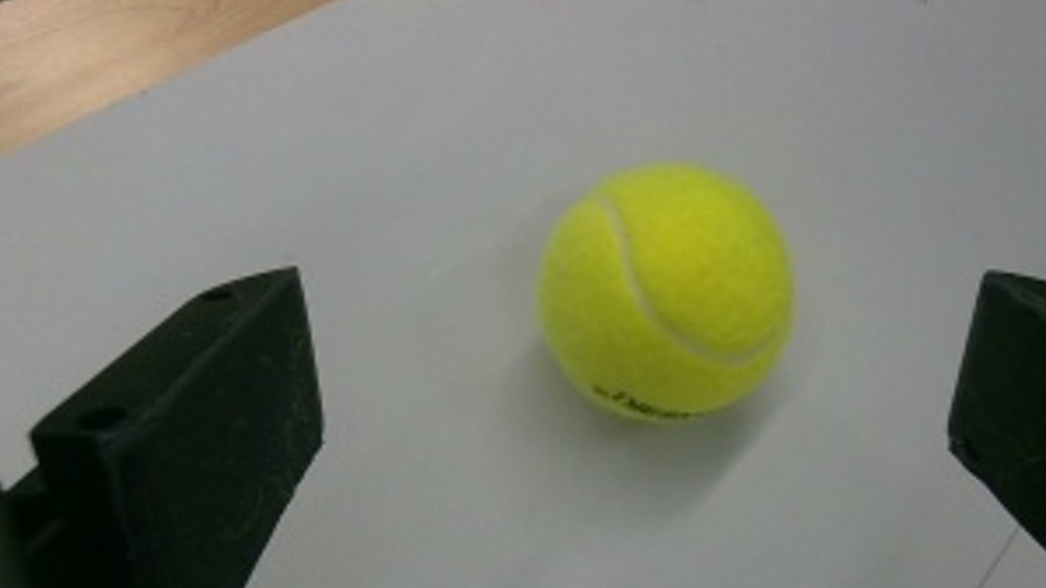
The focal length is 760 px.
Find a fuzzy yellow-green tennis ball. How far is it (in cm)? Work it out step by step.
Location: (666, 278)
Edge pixels: (540, 292), (792, 292)
Apparent size = 792 - 540 = 252 px
Physical size ≈ 6.1 cm
Distance from the camera = focal length * physical size / apparent size = 760 * 6.1 / 252 = 18.4 cm
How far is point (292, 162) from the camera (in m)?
0.249
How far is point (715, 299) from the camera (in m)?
0.171
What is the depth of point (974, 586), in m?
0.204
